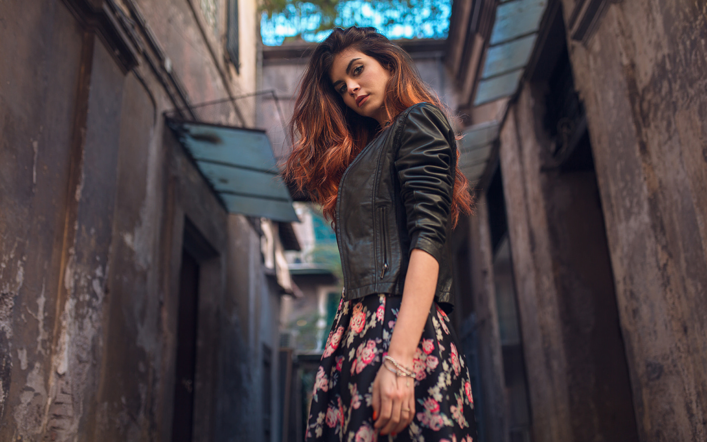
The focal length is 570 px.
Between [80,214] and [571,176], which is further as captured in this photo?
[571,176]

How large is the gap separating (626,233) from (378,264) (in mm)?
2159

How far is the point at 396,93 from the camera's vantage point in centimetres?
176

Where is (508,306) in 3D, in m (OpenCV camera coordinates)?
(1.86, 1.02, 6.78)

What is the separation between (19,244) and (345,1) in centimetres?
1035

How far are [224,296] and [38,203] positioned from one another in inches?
164

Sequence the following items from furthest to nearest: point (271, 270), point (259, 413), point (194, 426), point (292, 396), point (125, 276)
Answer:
1. point (292, 396)
2. point (271, 270)
3. point (259, 413)
4. point (194, 426)
5. point (125, 276)

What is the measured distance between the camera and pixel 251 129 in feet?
15.5

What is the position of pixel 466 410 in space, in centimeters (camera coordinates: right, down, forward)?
(27, 45, 136)

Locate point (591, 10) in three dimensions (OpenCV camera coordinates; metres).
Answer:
(1.41, -1.25, 3.38)

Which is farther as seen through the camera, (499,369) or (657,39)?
(499,369)

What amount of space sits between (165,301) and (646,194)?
12.0 ft

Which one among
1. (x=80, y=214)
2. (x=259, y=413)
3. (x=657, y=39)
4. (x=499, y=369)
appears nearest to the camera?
(x=657, y=39)

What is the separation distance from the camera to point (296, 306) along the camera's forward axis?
63.3ft

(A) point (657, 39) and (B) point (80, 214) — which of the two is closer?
(A) point (657, 39)

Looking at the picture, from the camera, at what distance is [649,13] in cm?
269

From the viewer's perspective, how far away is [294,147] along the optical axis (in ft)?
6.65

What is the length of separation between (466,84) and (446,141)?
280 inches

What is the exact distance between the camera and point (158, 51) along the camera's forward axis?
15.1 feet

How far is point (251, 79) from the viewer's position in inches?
349

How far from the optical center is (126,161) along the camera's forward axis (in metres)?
3.93

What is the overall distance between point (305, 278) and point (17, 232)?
16522 mm

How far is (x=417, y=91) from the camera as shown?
5.93 ft
